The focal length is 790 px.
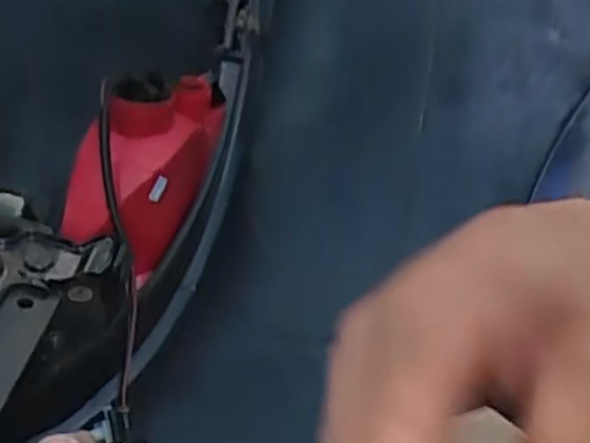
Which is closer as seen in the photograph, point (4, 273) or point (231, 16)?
point (4, 273)

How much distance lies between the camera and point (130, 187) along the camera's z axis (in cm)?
43.5

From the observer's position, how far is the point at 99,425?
0.40 m

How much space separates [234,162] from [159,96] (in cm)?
8.8

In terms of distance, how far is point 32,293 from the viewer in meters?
0.39

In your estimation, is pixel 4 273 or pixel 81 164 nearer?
pixel 4 273

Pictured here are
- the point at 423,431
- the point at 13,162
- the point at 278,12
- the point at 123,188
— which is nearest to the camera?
the point at 423,431

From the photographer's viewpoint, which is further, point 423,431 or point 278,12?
point 278,12

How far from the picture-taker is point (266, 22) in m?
0.48

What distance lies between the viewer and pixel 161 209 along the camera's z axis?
45.8 centimetres

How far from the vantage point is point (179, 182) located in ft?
1.51

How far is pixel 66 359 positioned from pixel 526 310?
27.8cm

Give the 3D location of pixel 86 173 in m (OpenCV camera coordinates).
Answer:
(-0.117, -0.027, 0.441)

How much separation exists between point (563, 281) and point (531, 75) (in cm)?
30.9

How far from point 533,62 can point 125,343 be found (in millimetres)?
305

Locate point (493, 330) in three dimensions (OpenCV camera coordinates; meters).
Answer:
(0.051, 0.028, 0.203)

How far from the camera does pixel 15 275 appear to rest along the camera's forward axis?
0.39 m

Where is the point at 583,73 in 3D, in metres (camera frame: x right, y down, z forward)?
(0.184, -0.095, 0.508)

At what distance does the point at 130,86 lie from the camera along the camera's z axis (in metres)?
0.42

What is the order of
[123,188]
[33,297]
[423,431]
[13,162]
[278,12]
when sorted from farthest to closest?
[13,162], [278,12], [123,188], [33,297], [423,431]

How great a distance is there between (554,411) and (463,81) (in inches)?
12.86

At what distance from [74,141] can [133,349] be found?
0.19 metres

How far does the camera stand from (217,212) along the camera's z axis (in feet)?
1.62
